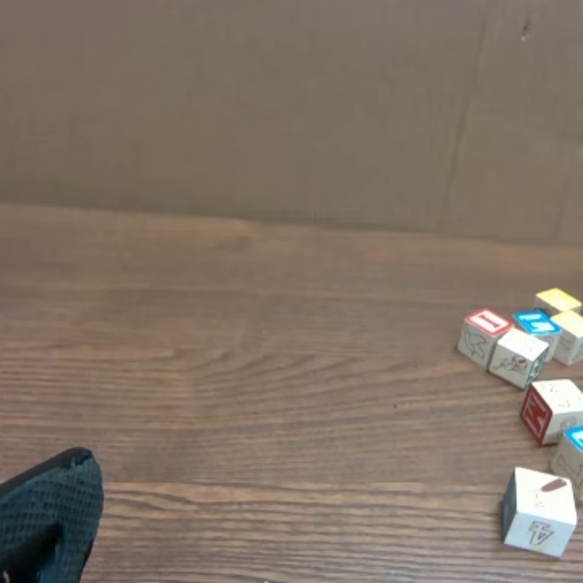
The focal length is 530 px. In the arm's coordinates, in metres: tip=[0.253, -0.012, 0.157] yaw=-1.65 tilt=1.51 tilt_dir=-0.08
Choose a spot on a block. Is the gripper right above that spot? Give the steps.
Block: pixel (540, 519)
Where the gripper would land: below the image
Offset right in the image: about 0.105 m
Offset up in the image: about 0.108 m
Image right, in the arm's axes = (cos(yaw), sin(yaw)) = (cos(-1.65), sin(-1.65)) = (-0.079, -0.997)
Image up, in the arm's axes = (-sin(yaw), cos(yaw)) = (0.997, -0.079)
Move = offset right * image right + offset up * image up = 0.105 * (-0.079, -0.997) + 0.108 * (0.997, -0.079) = (0.099, -0.113) m
New position = tip + move = (0.253, -0.012) + (0.099, -0.113) = (0.352, -0.125) m
Distance to move = sqrt(0.099^2 + (-0.113)^2) = 0.150 m
Lined up (within 0.02 m)? 0.150 >= 0.02, so no
